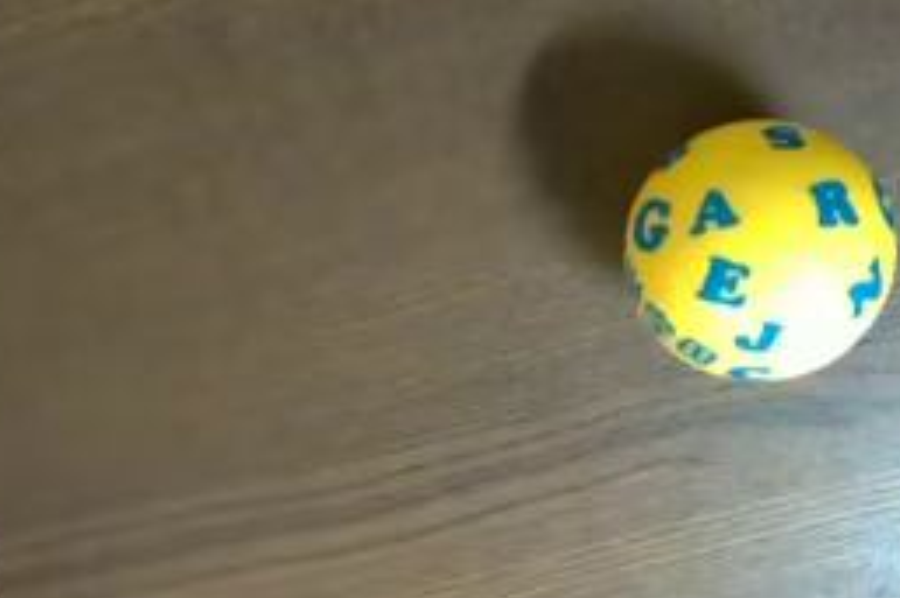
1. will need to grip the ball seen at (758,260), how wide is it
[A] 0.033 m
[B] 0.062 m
[B]
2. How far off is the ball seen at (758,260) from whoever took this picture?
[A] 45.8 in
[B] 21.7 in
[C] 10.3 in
[C]
